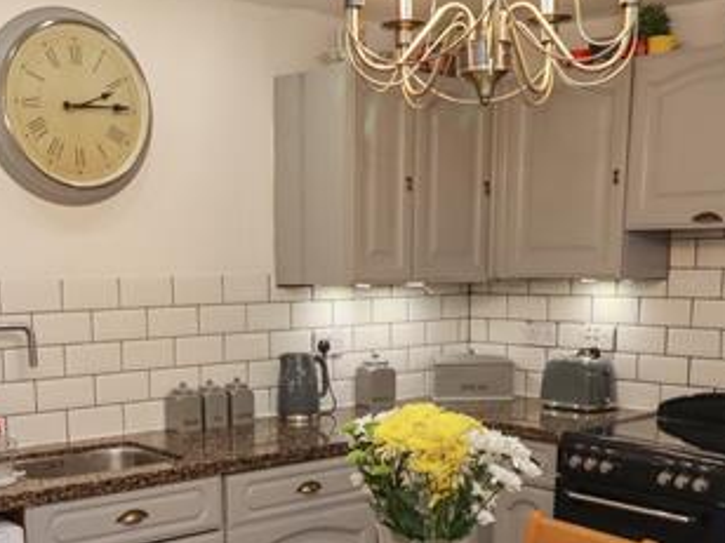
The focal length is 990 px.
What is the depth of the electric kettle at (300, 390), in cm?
363.9
